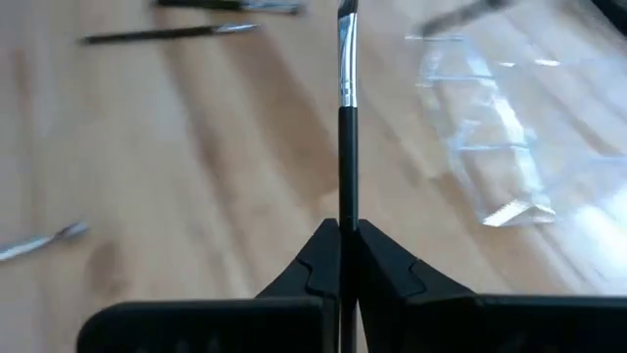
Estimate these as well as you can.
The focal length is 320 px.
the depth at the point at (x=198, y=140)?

210mm.

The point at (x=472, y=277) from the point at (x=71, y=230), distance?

228mm.

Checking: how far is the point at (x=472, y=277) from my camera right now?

182mm.

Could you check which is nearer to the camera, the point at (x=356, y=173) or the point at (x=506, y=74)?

The point at (x=356, y=173).

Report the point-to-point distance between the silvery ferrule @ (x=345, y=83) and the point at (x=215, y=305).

78mm.

